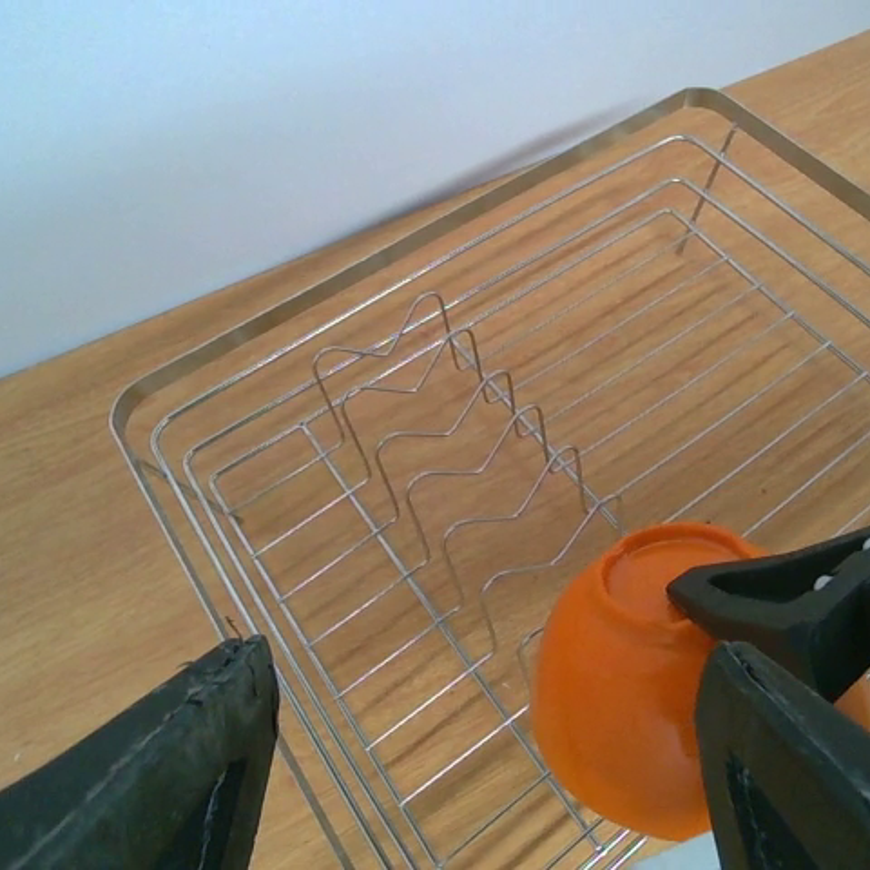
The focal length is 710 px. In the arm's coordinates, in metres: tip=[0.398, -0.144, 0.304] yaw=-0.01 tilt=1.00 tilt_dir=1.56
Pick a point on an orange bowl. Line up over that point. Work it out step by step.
Orange bowl: at (620, 653)
Spot straight below the gripper: (490, 809)
Error right in the picture: about 0.043 m
Error up in the picture: about 0.037 m
Picture right, in the arm's axes = (cos(yaw), sin(yaw)) = (cos(-0.01), sin(-0.01)) = (1.000, -0.010)
Picture up, in the arm's axes = (-sin(yaw), cos(yaw)) = (0.010, 1.000)
Move = error right * picture right + error up * picture up = 0.043 * (1.000, -0.010) + 0.037 * (0.010, 1.000) = (0.043, 0.037) m
Target = tip + move = (0.398, -0.144) + (0.043, 0.037) = (0.441, -0.107) m
Length of the move = sqrt(0.043^2 + 0.037^2) = 0.057 m
Lined up already (within 0.02 m)? 0.057 >= 0.02, so no
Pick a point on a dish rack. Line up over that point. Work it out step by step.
Dish rack: at (633, 339)
Spot straight below the gripper: (490, 809)
Error right in the picture: about 0.096 m
Error up in the picture: about 0.284 m
Picture right, in the arm's axes = (cos(yaw), sin(yaw)) = (cos(-0.01), sin(-0.01)) = (1.000, -0.010)
Picture up, in the arm's axes = (-sin(yaw), cos(yaw)) = (0.010, 1.000)
Move = error right * picture right + error up * picture up = 0.096 * (1.000, -0.010) + 0.284 * (0.010, 1.000) = (0.099, 0.283) m
Target = tip + move = (0.398, -0.144) + (0.099, 0.283) = (0.497, 0.139) m
Length of the move = sqrt(0.099^2 + 0.283^2) = 0.300 m
Lined up already (within 0.02 m)? 0.300 >= 0.02, so no
